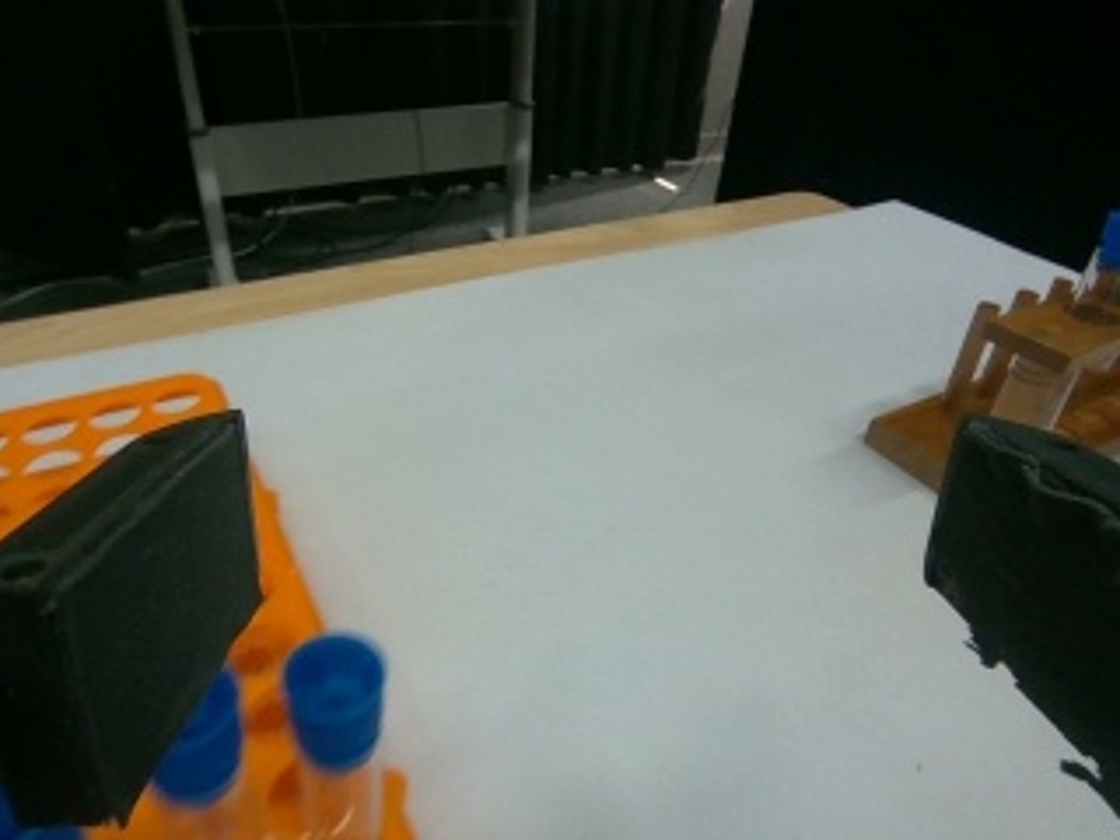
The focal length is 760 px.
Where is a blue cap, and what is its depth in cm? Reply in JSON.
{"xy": [334, 670], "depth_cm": 12.1}
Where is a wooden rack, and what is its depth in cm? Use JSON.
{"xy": [1069, 369], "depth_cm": 29.0}
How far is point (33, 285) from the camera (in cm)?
175.3
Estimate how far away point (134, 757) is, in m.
0.07
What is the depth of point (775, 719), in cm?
25.0
